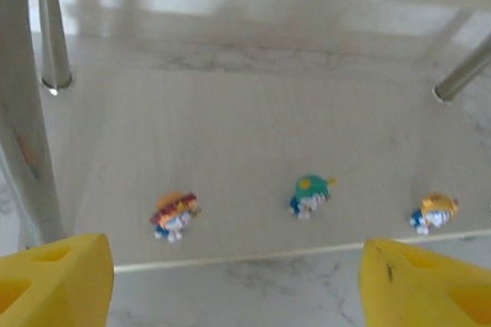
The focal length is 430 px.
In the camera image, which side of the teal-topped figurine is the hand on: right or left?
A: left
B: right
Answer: A: left
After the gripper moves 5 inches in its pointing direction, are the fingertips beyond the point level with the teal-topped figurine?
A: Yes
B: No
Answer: B: No
